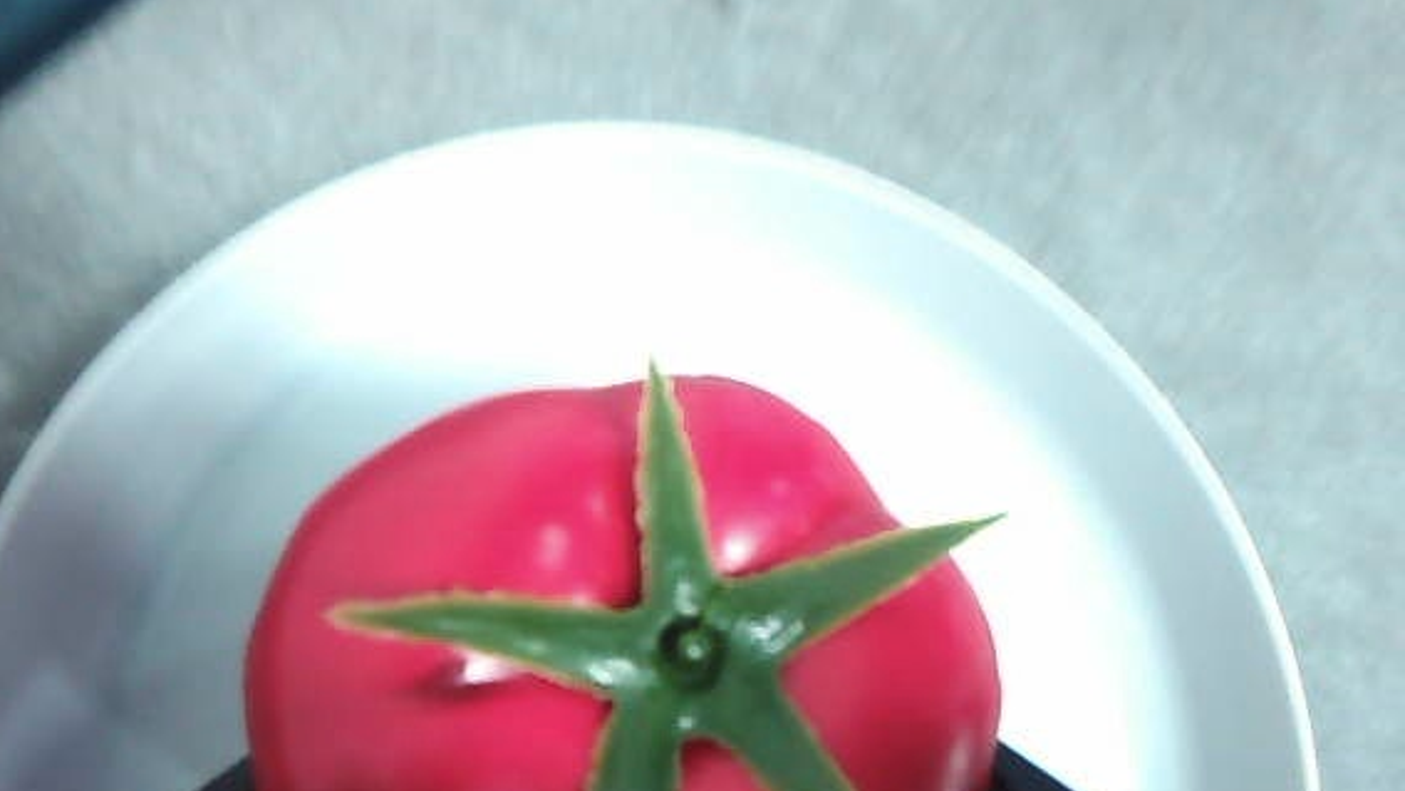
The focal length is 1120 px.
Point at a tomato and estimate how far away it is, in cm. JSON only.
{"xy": [613, 740], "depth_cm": 10.4}
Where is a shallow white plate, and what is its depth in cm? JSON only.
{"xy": [563, 269], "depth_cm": 18.8}
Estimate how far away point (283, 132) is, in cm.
19.3
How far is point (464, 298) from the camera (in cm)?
18.3
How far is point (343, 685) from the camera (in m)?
0.109
